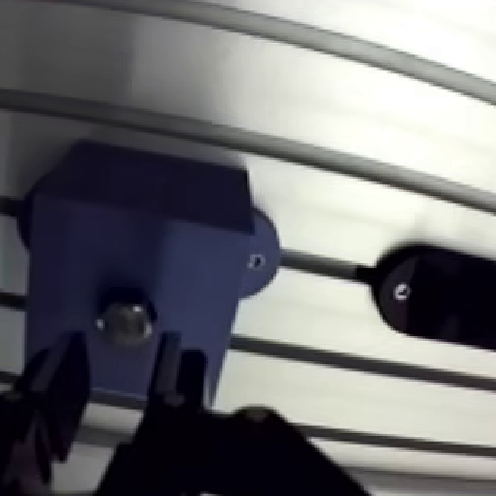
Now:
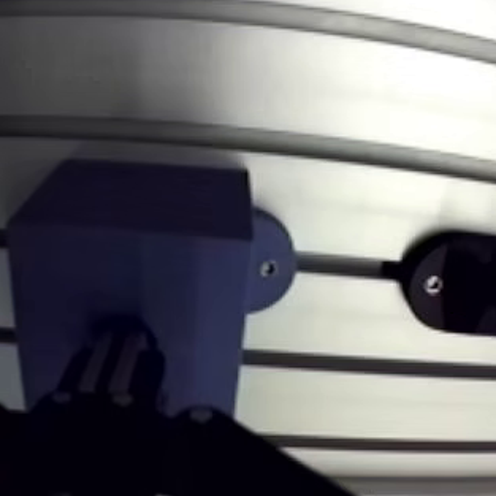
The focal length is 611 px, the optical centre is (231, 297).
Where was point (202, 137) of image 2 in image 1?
[208, 134]
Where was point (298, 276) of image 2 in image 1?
[281, 271]
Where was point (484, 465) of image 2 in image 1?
[430, 463]
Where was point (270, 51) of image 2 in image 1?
[280, 64]
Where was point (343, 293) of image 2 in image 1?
[318, 291]
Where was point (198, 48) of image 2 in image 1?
[216, 53]
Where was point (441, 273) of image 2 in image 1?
[410, 282]
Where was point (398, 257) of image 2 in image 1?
[372, 263]
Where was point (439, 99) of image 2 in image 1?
[426, 125]
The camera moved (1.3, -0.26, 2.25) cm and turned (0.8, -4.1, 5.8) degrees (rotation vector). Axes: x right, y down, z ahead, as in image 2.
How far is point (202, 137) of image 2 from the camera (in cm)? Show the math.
Same point in image 1: (208, 134)
Lens distortion: small
Corrected for the turn = (208, 134) rotated by (-0.8, 4.1, -5.8) degrees = (236, 144)
Parallax in x = 236 - 202 = 34 px
Pixels from centre = 236 - 231 = 5 px
Depth = (focal length * move right - pixels from centre * move ahead) / parallax = (611 * 1.3 - 5 * 2.25) / 34 = (794.3 - 11.25) / 34 = 783.05 / 34 = 23.0 cm
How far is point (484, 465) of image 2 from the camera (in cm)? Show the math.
Same point in image 1: (430, 463)
Lens distortion: too large to triangulate
Estimated depth: about 31.5 cm
